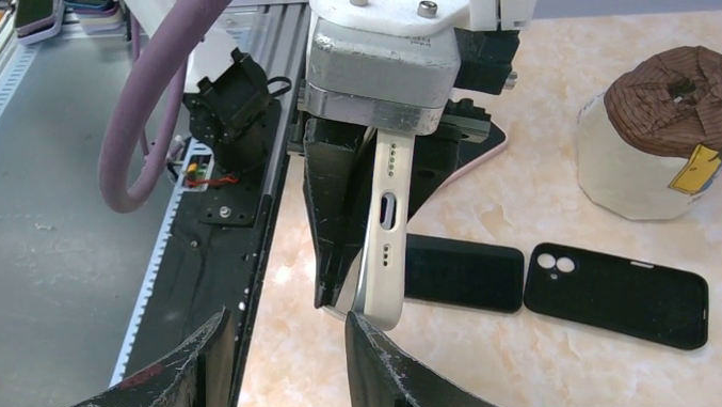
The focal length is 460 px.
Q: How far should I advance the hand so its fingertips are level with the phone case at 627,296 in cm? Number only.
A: 17.2
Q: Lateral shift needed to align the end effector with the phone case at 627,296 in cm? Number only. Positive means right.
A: +31.3
